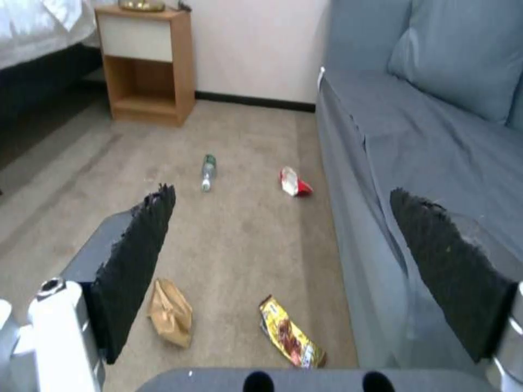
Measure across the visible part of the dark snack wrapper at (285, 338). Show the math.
Physical span ≈ 7.3 cm
Opposite edges: (277, 347), (298, 327)
Span in the image = √((298 − 277)² + (347 − 327)²) = 29 px
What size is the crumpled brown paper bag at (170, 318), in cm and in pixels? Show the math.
Physical span ≈ 14.3 cm
Opposite edges: (168, 341), (174, 285)
Span in the image = √((174 − 168)² + (341 − 285)²) = 56 px
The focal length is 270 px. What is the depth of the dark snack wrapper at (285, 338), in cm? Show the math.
Depth = focal length × physical span / span in the image = 270 × 7.3 / 29 = 68.0 cm
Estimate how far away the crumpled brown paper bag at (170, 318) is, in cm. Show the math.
Depth = focal length × physical span / span in the image = 270 × 14.3 / 56 = 68.9 cm
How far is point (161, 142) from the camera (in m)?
1.418
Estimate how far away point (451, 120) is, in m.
1.005
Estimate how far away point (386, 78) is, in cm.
140.2
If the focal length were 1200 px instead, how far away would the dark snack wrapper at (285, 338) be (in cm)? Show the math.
Depth = focal length × physical span / span in the image = 1200 × 7.3 / 29 = 302.1 cm
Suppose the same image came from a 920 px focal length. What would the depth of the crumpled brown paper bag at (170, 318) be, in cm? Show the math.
Depth = focal length × physical span / span in the image = 920 × 14.3 / 56 = 234.9 cm
